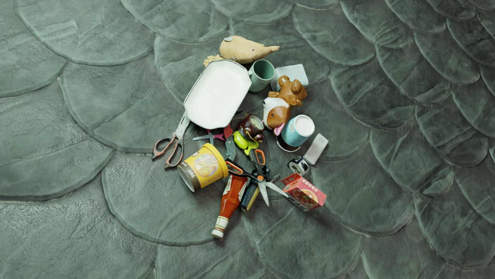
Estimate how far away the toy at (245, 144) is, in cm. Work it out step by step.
Opposite edges: (236, 130), (254, 149)
Physical size across the line of sight ≈ 8.6 cm
Apparent size = √((254 − 236)² + (149 − 130)²) = 26 px
Focal length ≈ 350 px
Depth = focal length × physical size ÷ apparent size = 350 × 8.6 ÷ 26 = 115.8 cm
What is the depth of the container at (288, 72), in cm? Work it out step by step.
Opposite edges: (270, 83), (307, 77)
Physical size across the line of sight ≈ 13.9 cm
Apparent size = √((307 − 270)² + (83 − 77)²) = 37 px
Depth = focal length × physical size ÷ apparent size = 350 × 13.9 ÷ 37 = 131.5 cm
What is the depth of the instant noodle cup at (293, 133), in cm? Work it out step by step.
Opposite edges: (310, 117), (281, 148)
Physical size across the line of sight ≈ 14.6 cm
Apparent size = √((310 − 281)² + (148 − 117)²) = 42 px
Depth = focal length × physical size ÷ apparent size = 350 × 14.6 ÷ 42 = 121.7 cm
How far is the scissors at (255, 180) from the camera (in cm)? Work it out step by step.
Opposite edges: (259, 149), (286, 197)
Physical size across the line of sight ≈ 16.9 cm
Apparent size = √((286 − 259)² + (197 − 149)²) = 55 px
Depth = focal length × physical size ÷ apparent size = 350 × 16.9 ÷ 55 = 107.5 cm
